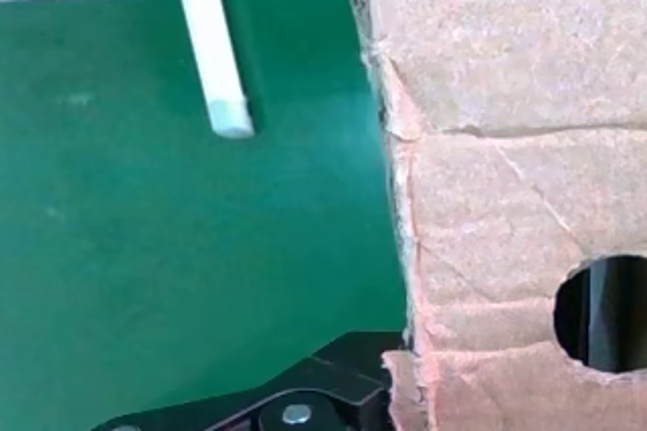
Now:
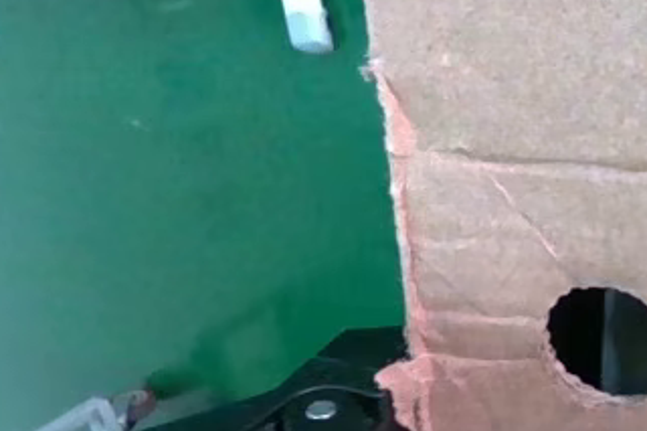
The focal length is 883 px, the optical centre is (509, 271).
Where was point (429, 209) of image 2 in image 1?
[436, 195]
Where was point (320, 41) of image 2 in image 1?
[241, 126]
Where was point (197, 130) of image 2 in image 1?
[113, 219]
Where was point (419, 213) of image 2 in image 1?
[426, 200]
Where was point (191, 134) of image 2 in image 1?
[107, 223]
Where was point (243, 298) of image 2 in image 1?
[162, 385]
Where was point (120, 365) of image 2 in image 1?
out of view
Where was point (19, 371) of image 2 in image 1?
out of view
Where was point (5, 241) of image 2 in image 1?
out of view
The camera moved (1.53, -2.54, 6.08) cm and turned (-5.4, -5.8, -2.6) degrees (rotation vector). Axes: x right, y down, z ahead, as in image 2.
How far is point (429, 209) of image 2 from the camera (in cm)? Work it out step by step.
Match in image 1: (436, 195)
Lens distortion: small
Corrected for the turn = (436, 195) rotated by (5.4, 5.8, 2.6) degrees = (531, 109)
Parallax in x = 531 − 429 = 102 px
Pixels from centre = 531 − 509 = 22 px
Depth = (focal length × move right − pixels from centre × move ahead) / parallax = (883 × 1.53 − 22 × 6.08) / 102 = (1350.99 − 133.76) / 102 = 1217.23 / 102 = 11.9 cm
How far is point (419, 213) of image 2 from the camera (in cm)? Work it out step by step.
Match in image 1: (426, 200)
Lens distortion: small
Corrected for the turn = (426, 200) rotated by (5.4, 5.8, 2.6) degrees = (520, 114)
Parallax in x = 520 − 419 = 101 px
Pixels from centre = 520 − 509 = 11 px
Depth = (focal length × move right − pixels from centre × move ahead) / parallax = (883 × 1.53 − 11 × 6.08) / 101 = (1350.99 − 66.88) / 101 = 1284.11 / 101 = 12.7 cm
